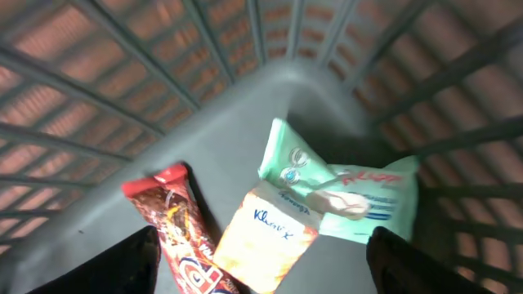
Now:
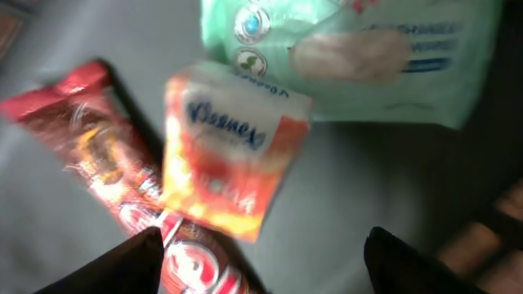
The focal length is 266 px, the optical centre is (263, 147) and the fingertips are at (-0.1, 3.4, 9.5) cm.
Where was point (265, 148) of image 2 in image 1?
[291, 243]
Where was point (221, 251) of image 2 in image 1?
out of view
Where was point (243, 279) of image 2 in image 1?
out of view
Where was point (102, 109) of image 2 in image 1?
[183, 194]
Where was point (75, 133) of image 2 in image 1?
[166, 208]
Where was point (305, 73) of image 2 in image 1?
[314, 206]
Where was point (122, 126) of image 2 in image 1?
[193, 206]
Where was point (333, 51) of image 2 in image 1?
[329, 199]
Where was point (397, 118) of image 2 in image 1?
[362, 241]
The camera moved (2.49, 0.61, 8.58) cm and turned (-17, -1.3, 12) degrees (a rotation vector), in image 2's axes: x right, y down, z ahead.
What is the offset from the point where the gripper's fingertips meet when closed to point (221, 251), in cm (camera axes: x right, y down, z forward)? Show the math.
Match in image 1: out of view, so can't triangulate
Estimated depth ≈ 15.1 cm
Right of the camera = (x - centre x) * depth / focal length = (221 - 263) * 15.1 / 266 = -2.4 cm
Down from the camera = (y - centre y) * depth / focal length = (251 - 147) * 15.1 / 266 = 5.9 cm
From the fingertips = (right, down, depth) - fingertips = (-2.4, 5.9, 15.1) - (-0.1, 3.4, 9.5) = (-2.3, 2.5, 5.6) cm
Between the fingers? no
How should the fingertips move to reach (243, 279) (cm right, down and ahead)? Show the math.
Match in image 1: out of view, so can't triangulate
Estimated depth ≈ 15.6 cm
Right of the camera = (x - centre x) * depth / focal length = (243 - 263) * 15.6 / 266 = -1.2 cm
Down from the camera = (y - centre y) * depth / focal length = (279 - 147) * 15.6 / 266 = 7.7 cm
From the fingertips = (right, down, depth) - fingertips = (-1.2, 7.7, 15.6) - (-0.1, 3.4, 9.5) = (-1.1, 4.3, 6.1) cm
Between the fingers? no
